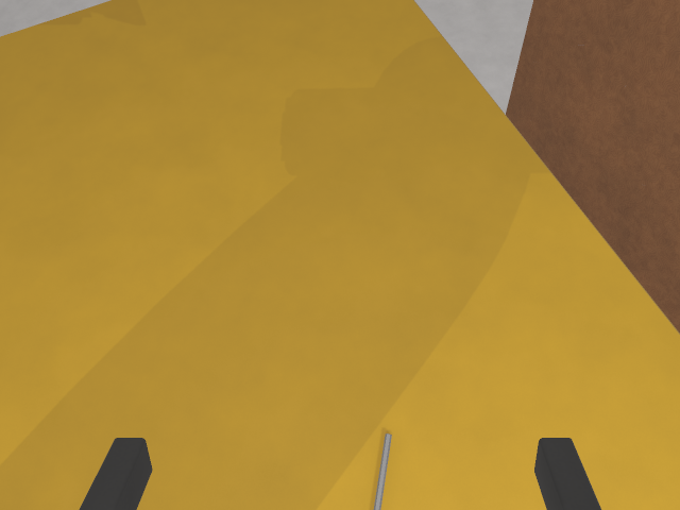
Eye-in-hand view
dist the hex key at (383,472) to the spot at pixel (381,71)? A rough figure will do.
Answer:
approx 0.35 m
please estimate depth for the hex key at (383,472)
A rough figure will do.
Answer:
0.37 m from the camera.
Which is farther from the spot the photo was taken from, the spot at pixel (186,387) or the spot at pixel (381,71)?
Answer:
The spot at pixel (381,71), it's more distant.
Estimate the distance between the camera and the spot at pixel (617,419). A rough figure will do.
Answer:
Close to 0.38 m.
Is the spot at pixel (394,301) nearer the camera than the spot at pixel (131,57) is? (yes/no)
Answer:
yes
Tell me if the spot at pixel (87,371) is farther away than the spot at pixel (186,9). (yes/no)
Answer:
no
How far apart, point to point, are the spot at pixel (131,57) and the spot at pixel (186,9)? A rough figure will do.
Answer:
The distance is about 0.08 m.
